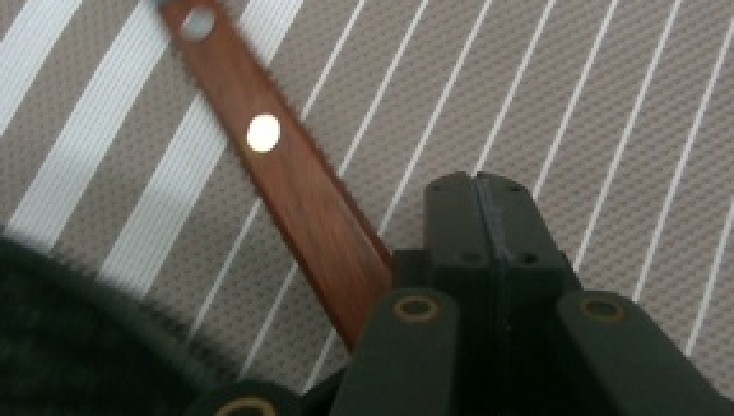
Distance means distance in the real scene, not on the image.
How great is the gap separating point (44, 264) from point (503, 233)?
73 millimetres

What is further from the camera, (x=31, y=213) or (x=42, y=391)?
(x=31, y=213)

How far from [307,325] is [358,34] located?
0.06 metres

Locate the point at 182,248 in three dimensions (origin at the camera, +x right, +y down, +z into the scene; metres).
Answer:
(-0.037, 0.008, 0.118)

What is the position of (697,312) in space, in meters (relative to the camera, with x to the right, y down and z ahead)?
(0.066, 0.021, 0.105)

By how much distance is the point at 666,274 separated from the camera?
0.350 ft

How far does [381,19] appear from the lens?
4.81 inches

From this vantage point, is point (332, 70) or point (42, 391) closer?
point (42, 391)

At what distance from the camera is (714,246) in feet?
0.35

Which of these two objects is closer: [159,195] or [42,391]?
[42,391]

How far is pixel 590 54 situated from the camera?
0.12 meters

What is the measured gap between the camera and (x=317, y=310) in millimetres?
113

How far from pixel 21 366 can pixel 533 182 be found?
0.322 feet

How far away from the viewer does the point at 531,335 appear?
75mm

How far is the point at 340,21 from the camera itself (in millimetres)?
123

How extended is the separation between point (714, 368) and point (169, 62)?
0.13m

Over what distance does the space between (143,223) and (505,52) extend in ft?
0.28

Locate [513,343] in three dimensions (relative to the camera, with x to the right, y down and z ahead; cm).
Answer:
(2.0, 1.9, 7.5)

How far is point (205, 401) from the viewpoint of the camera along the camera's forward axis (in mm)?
60

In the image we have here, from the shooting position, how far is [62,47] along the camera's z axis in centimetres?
12.8

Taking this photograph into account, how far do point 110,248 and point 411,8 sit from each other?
0.268ft
